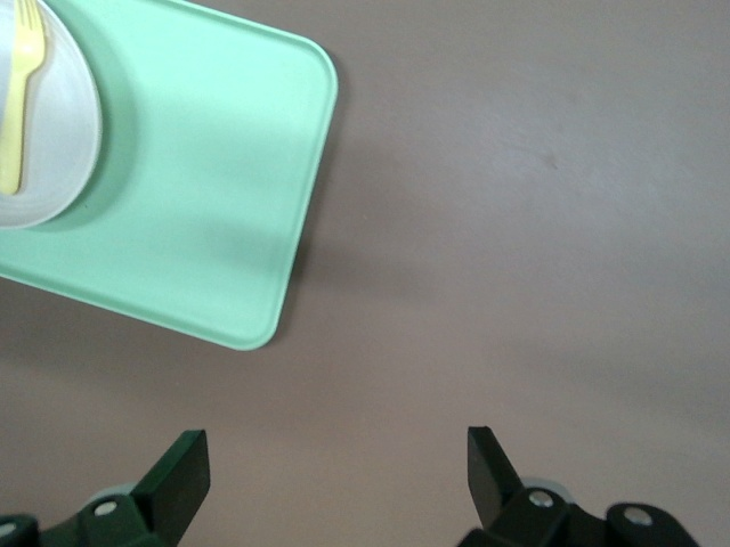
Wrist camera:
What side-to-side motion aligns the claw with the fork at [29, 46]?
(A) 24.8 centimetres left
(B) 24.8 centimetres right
(A) 24.8 centimetres left
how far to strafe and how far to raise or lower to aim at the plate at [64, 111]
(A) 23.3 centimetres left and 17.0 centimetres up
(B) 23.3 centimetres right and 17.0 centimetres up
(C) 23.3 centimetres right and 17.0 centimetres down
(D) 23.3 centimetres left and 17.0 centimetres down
(A) 23.3 centimetres left and 17.0 centimetres up
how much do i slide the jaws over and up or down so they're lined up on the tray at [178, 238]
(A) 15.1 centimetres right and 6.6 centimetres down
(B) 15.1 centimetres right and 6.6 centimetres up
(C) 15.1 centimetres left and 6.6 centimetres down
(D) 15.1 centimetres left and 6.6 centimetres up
(D) 15.1 centimetres left and 6.6 centimetres up
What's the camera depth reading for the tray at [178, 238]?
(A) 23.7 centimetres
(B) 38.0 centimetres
(B) 38.0 centimetres
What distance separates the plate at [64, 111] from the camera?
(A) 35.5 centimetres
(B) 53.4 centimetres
(A) 35.5 centimetres
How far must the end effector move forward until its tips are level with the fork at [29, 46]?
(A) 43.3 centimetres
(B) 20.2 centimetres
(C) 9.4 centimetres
(B) 20.2 centimetres
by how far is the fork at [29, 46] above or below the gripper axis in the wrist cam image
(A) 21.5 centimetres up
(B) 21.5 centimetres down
(A) 21.5 centimetres up
